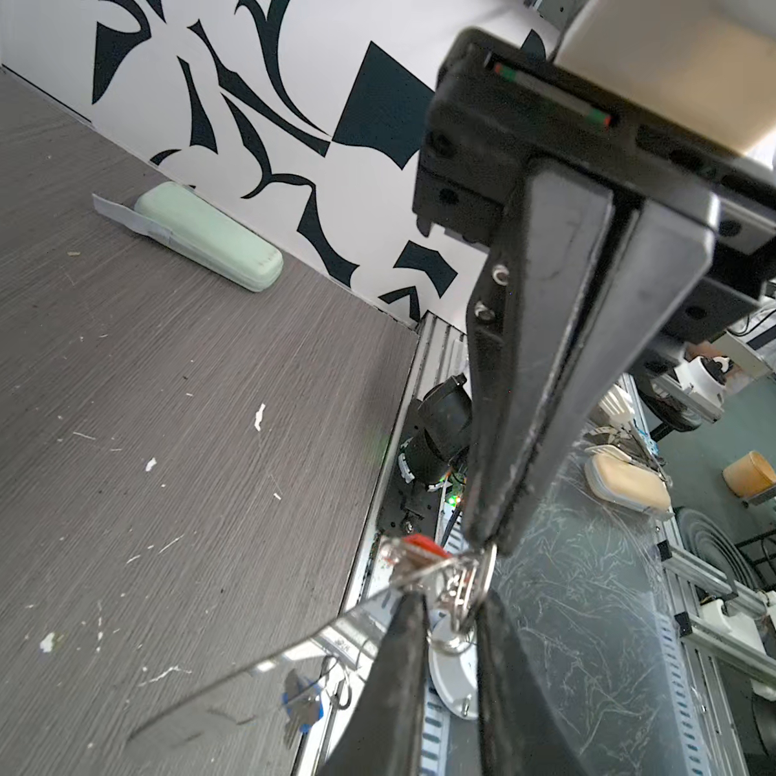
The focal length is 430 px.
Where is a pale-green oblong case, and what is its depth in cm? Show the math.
Location: (208, 235)
Edges: (194, 260), (222, 213)
Apparent size = sqrt((222 - 194)**2 + (260 - 213)**2) = 55 px
Physical size ~ 7.2 cm
Distance = focal length * physical size / apparent size = 430 * 7.2 / 55 = 56.3 cm
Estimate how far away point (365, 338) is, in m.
0.657
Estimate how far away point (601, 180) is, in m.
0.096
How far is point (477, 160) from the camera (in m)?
0.104
